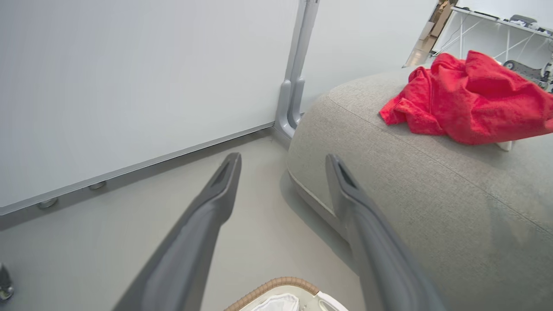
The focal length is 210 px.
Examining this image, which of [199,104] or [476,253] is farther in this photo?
[199,104]

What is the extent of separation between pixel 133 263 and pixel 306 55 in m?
0.725

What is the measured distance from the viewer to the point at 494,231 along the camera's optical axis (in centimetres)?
27.1

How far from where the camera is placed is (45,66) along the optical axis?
0.307m

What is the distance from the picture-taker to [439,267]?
32.3cm

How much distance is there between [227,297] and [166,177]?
357 mm

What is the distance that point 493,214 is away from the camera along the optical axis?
0.899ft

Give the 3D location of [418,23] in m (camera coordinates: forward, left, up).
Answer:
(1.088, -0.757, 0.670)

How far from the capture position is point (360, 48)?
871 mm

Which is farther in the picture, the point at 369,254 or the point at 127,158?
the point at 127,158

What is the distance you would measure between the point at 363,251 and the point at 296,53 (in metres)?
0.688

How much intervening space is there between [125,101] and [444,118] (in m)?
0.575

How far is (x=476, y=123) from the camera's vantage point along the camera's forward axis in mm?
290

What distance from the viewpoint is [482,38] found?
2749 millimetres

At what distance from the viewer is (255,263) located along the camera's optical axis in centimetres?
46.1

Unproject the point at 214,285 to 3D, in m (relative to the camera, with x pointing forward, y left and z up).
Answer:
(0.414, 0.123, -0.274)

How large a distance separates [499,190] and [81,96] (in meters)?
0.685

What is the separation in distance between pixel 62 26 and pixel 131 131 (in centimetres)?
22.2

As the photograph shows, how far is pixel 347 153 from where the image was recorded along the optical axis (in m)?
0.394

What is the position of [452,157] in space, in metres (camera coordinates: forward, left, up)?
(0.315, -0.271, -0.014)

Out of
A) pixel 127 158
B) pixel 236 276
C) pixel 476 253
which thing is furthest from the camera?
pixel 127 158

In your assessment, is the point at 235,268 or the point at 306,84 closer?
the point at 235,268

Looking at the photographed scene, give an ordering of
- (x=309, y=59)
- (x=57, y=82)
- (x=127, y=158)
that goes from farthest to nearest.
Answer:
(x=309, y=59), (x=127, y=158), (x=57, y=82)
